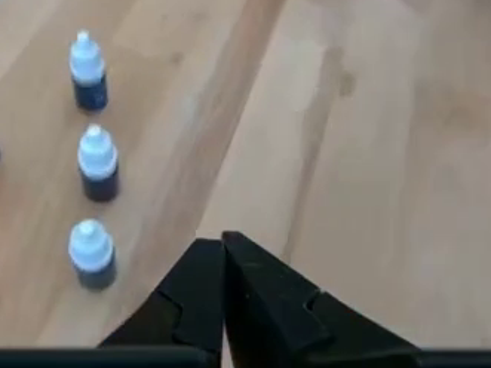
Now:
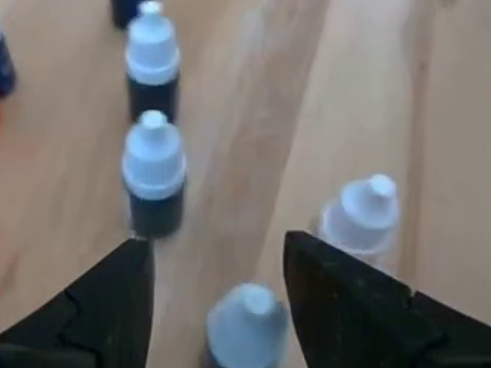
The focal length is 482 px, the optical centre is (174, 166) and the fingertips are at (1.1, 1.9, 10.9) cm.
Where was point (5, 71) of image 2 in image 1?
out of view
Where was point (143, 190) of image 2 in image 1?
[83, 267]
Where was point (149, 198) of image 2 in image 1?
[87, 271]
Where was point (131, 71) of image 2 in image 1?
[82, 169]
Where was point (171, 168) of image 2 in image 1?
[101, 254]
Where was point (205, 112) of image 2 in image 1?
[140, 190]
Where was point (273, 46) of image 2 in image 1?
[200, 130]
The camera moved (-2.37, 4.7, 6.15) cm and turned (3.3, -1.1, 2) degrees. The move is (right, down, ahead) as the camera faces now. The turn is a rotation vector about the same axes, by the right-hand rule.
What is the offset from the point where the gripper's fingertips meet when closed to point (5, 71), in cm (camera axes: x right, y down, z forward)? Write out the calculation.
Match in image 1: out of view, so can't triangulate
Depth ≈ 18.1 cm
Right of the camera = (x − centre x) × depth / focal length = (5 − 174) × 18.1 / 482 = -6.3 cm
Down from the camera = (y − centre y) × depth / focal length = (71 − 166) × 18.1 / 482 = -3.6 cm
Offset = (right, down, depth) − fingertips = (-6.3, -3.6, 18.1) − (1.1, 1.9, 10.9) = (-7.4, -5.5, 7.2) cm
Between the fingers? no
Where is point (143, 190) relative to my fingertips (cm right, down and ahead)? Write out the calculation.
Match in image 1: (83, 267)
Lens distortion: small
Without the rotation = (83, 267) rotated by (-3.3, 1.1, -2) degrees = (95, 299)
Parallax in y = 299 − 190 = 109 px
Pixels from centre = 299 − 166 = 133 px
Depth = (focal length × move down − pixels from centre × move ahead) / parallax = (482 × 4.7 − 133 × 6.15) / 109 = (2265.4 − 817.95) / 109 = 1447.45 / 109 = 13.3 cm
Right of the camera = (x − centre x) × depth / focal length = (143 − 174) × 13.3 / 482 = -0.9 cm
Down from the camera = (y − centre y) × depth / focal length = (190 − 166) × 13.3 / 482 = 0.7 cm
Offset = (right, down, depth) − fingertips = (-0.9, 0.7, 13.3) − (1.1, 1.9, 10.9) = (-2.0, -1.2, 2.4) cm
Between the fingers? no
